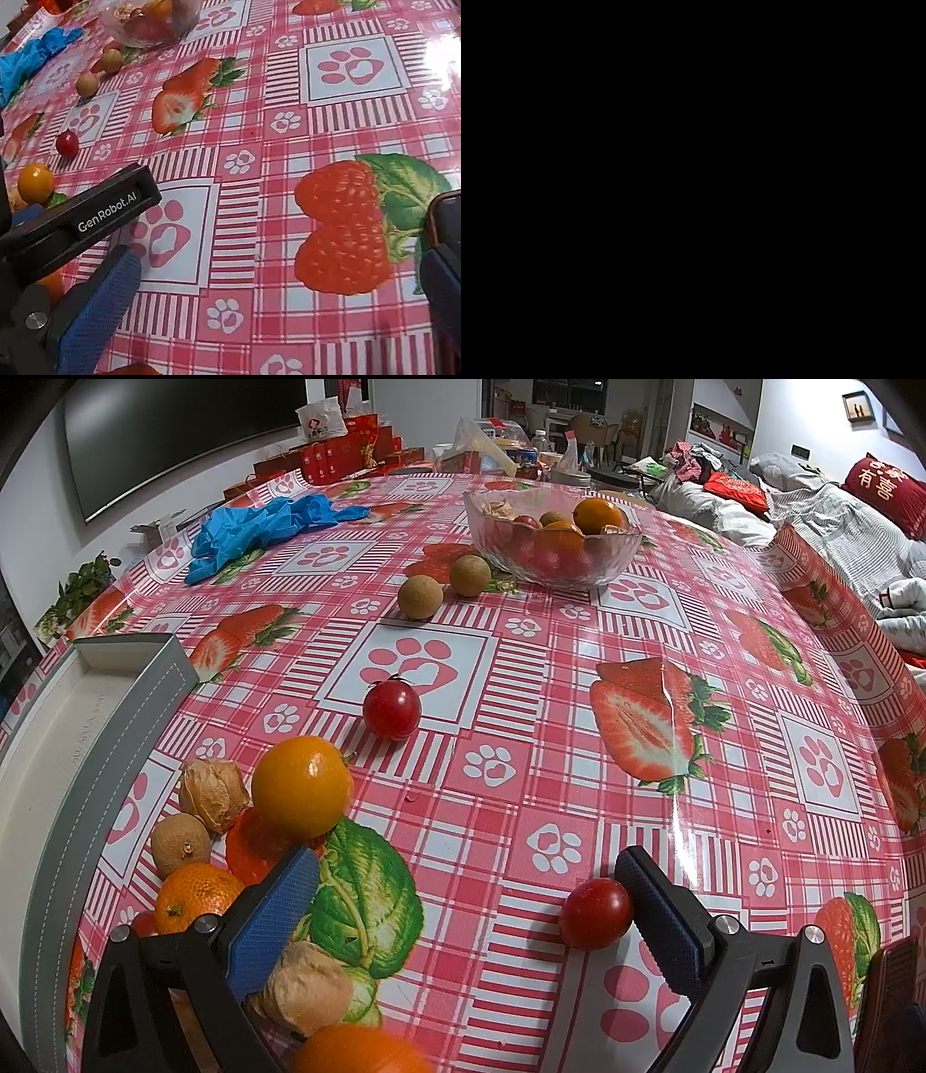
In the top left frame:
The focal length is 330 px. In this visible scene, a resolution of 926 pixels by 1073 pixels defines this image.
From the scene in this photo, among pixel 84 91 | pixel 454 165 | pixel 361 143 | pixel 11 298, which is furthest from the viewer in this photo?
pixel 84 91

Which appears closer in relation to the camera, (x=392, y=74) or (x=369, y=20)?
(x=392, y=74)

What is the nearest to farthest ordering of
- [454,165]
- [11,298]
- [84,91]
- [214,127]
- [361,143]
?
1. [11,298]
2. [454,165]
3. [361,143]
4. [214,127]
5. [84,91]

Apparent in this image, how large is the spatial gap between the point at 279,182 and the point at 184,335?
0.332 feet

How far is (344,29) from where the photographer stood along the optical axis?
0.25 metres

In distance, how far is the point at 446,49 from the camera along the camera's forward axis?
0.635ft

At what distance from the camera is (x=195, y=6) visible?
12.48 inches

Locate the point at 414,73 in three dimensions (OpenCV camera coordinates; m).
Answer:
(0.126, -0.077, 0.194)

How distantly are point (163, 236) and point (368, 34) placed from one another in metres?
0.22

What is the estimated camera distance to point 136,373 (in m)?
0.16

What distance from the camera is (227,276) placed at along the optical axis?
17.1cm

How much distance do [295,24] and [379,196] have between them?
0.624 feet

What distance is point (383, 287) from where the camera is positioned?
0.14m

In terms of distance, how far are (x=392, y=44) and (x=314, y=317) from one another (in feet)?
0.67

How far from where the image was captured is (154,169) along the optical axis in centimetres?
23.6

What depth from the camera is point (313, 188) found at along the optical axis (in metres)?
0.18

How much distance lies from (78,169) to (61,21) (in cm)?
52.8

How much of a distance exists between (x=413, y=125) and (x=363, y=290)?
0.10m

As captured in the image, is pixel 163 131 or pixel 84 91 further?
pixel 84 91

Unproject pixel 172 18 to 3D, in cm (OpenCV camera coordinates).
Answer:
(-6.4, -16.9, 30.6)

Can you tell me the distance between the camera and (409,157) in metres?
0.17

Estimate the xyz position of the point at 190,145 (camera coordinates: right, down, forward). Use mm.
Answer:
(-28, -29, 231)

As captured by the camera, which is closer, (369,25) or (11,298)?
(11,298)
